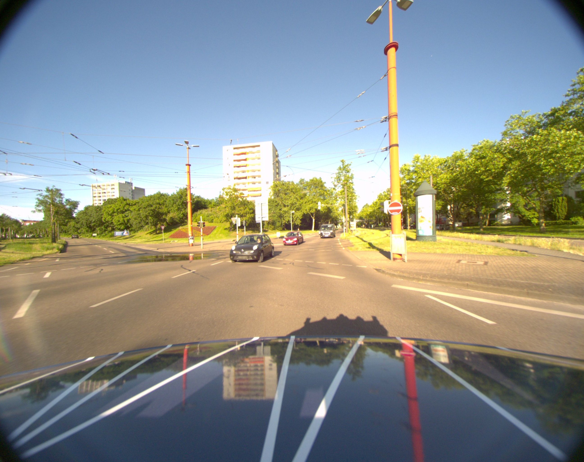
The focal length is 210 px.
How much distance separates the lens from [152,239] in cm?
4442

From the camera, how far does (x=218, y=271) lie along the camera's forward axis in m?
8.90

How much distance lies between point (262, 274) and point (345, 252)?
7879mm

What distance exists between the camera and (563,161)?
57.0ft

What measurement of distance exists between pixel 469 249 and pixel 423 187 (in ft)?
23.1

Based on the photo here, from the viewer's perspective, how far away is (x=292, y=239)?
2127 cm

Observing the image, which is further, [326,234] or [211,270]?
[326,234]

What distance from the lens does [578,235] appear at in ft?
68.2

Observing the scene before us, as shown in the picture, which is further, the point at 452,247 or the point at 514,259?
the point at 452,247

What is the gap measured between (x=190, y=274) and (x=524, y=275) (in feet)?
38.8

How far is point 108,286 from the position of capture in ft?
22.3

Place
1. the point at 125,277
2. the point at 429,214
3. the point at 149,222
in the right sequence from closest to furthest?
the point at 125,277 → the point at 429,214 → the point at 149,222

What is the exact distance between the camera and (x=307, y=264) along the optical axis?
9864 millimetres

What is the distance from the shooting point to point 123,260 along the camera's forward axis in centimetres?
1423

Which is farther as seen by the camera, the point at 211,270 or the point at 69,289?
the point at 211,270

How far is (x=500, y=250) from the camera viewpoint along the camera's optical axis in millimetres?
11537

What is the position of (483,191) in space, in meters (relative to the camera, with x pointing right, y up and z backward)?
(33.63, 7.32, -36.20)

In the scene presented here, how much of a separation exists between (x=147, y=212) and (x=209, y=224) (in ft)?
44.9

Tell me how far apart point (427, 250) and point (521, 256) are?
4.08 m

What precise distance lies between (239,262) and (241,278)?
2.72 metres

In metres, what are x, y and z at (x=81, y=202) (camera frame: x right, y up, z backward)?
(-29.52, 4.34, -28.61)

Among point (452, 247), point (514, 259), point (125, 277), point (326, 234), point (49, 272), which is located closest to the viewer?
point (125, 277)

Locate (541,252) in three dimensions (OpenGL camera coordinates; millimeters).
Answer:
(12498, -955, -10324)
